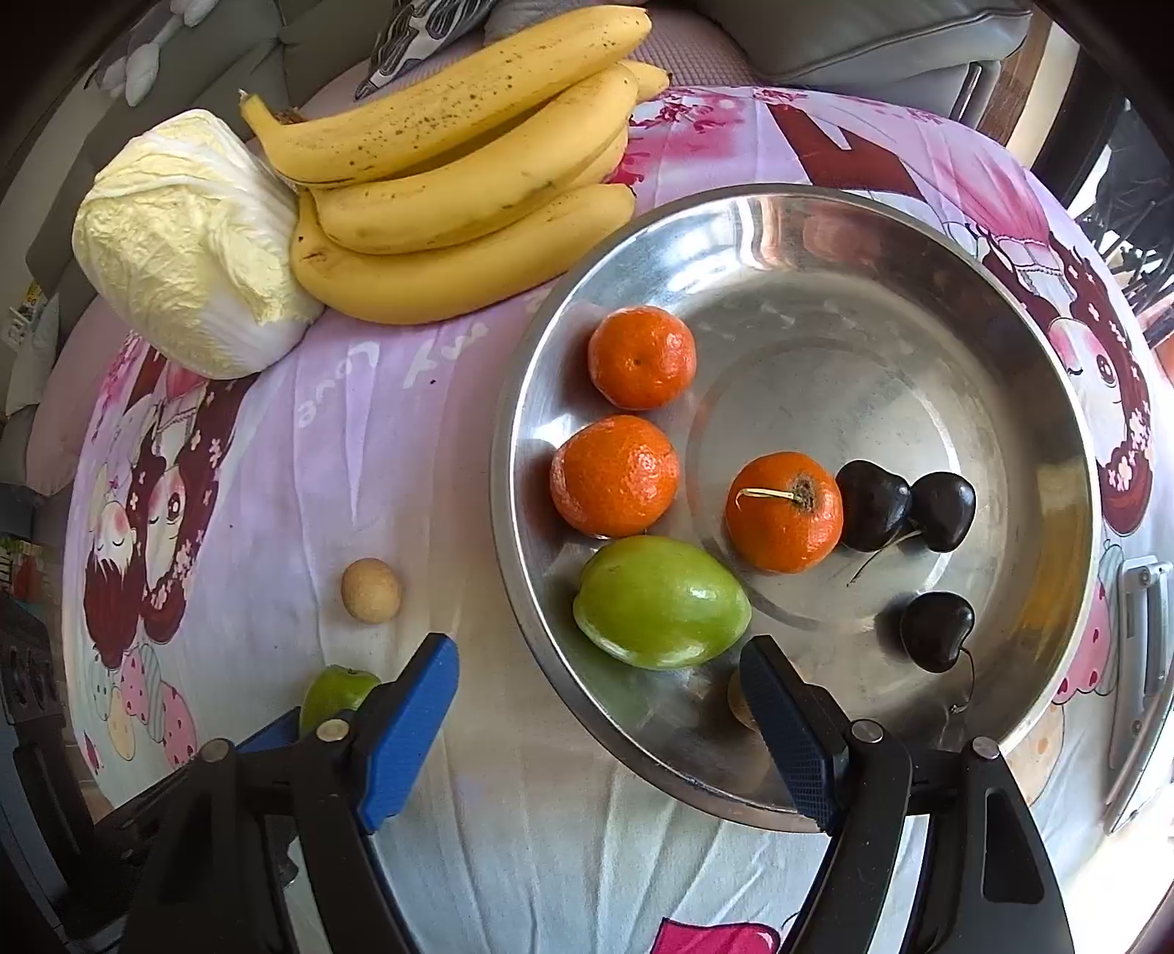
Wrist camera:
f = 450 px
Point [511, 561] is 3 centimeters above the table.
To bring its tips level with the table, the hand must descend 2 centimeters.
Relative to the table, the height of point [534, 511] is 2 centimeters.
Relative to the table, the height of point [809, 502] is 3 centimeters.
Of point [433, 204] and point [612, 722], point [612, 722] is lower.
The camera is 15 centimeters above the table.
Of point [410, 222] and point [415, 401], point [410, 222] is higher.
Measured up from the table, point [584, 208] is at 2 centimeters.
